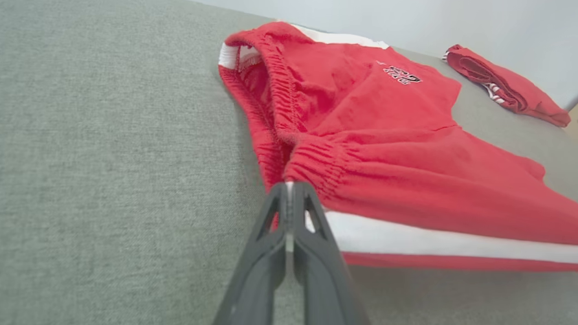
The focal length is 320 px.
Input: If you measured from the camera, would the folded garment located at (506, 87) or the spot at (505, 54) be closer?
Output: The folded garment located at (506, 87)
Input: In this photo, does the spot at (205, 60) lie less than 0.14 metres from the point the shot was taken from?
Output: No
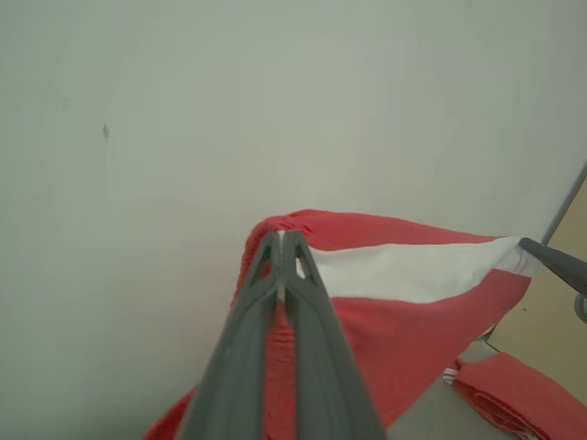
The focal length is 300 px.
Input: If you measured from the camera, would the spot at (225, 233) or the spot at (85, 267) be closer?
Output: The spot at (85, 267)
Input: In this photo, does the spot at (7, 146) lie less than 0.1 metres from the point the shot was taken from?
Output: No
